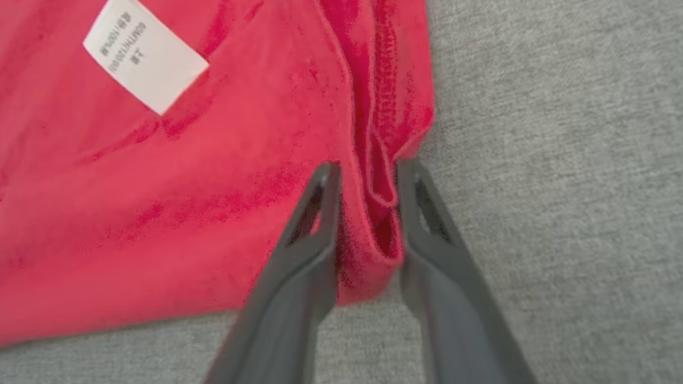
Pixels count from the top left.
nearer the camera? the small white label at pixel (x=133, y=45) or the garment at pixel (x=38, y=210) In this photo, of the small white label at pixel (x=133, y=45) and the garment at pixel (x=38, y=210), the one closer to the camera is the small white label.
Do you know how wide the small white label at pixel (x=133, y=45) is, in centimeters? Width-wise, the small white label at pixel (x=133, y=45) comes in at 2.3 centimeters.
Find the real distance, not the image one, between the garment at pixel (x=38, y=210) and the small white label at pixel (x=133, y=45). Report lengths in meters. The garment at pixel (x=38, y=210) and the small white label at pixel (x=133, y=45) are 0.077 meters apart.
